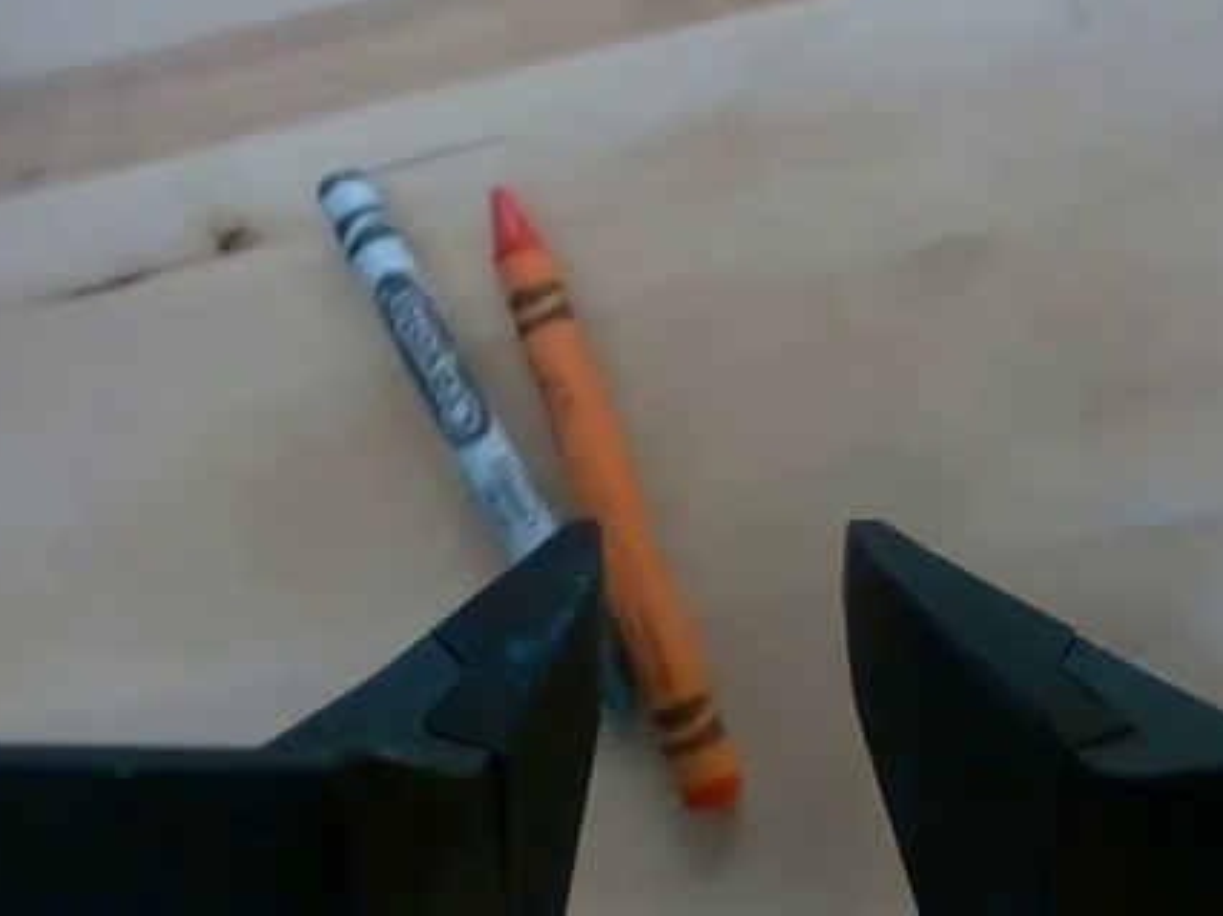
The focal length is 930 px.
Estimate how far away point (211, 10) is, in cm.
15.5
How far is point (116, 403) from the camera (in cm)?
14.6
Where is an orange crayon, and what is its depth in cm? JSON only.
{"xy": [653, 618], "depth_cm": 12.2}
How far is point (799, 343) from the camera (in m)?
0.131
